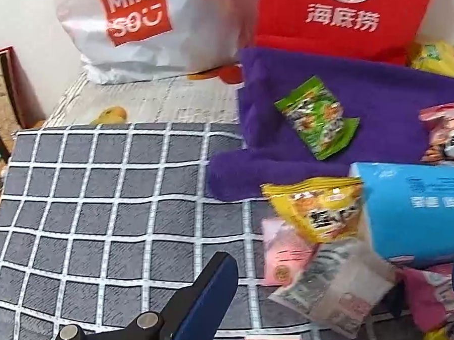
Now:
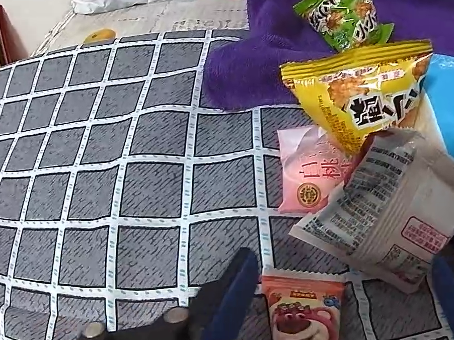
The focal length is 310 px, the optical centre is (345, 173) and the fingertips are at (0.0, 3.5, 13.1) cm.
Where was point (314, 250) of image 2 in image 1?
[286, 309]
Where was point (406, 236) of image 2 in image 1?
[342, 304]
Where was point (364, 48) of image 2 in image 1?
[324, 163]
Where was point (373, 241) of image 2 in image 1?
[322, 306]
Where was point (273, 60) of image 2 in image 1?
[257, 170]
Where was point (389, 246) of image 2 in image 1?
[332, 310]
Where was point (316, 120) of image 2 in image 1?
[288, 220]
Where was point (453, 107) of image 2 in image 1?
[384, 214]
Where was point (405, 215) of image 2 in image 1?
[342, 291]
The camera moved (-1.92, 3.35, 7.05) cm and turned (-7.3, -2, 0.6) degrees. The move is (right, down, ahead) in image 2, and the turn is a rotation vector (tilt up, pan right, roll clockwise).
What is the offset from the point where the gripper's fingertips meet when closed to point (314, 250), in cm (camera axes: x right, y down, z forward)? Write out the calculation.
Same point in image 1: (286, 309)
Lens distortion: too large to triangulate
Depth by eye ≈ 14.9 cm
Right of the camera = (x - centre x) * depth / focal length = (314 - 345) * 14.9 / 310 = -1.5 cm
Down from the camera = (y - centre y) * depth / focal length = (250 - 173) * 14.9 / 310 = 3.7 cm
Offset = (right, down, depth) - fingertips = (-1.5, 3.7, 14.9) - (0.0, 3.5, 13.1) = (-1.5, 0.2, 1.8) cm
If I closed now, would that point be between the fingertips? no
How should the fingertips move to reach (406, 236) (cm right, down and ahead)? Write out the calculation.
Same point in image 1: (342, 304)
Lens distortion: small
With the camera's turn undone = (342, 304) rotated by (7.3, 2, -0.6) degrees = (354, 260)
Disparity in x = 354 - 406 = -52 px
Pixels from centre = 354 - 345 = 9 px
Depth = (focal length * move right - pixels from centre * move ahead) / disparity = (310 * (-1.92) - 9 * 7.05) / (-52) = (-595.2 - 63.45) / (-52) = -658.65 / (-52) = 12.7 cm
Right of the camera ≈ 2.6 cm
Down from the camera ≈ 2.7 cm
Offset = (right, down, depth) - fingertips = (2.6, 2.7, 12.7) - (0.0, 3.5, 13.1) = (2.6, -0.8, -0.4) cm
If I closed now, would that point be between the fingertips? maybe
